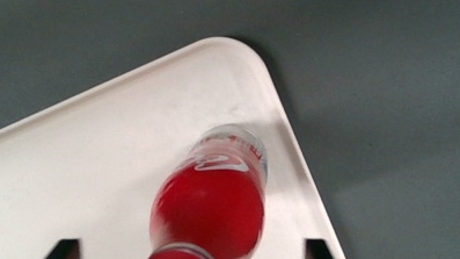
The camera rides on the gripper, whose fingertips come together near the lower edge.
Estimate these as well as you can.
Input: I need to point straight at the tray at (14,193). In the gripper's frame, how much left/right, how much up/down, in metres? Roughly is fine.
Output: Left: 0.14 m; down: 0.03 m
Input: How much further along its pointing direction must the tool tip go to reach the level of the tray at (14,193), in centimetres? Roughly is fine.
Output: 16 cm
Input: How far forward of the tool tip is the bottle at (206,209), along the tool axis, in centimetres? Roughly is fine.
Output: 2 cm
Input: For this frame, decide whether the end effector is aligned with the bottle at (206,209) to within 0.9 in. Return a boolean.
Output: True
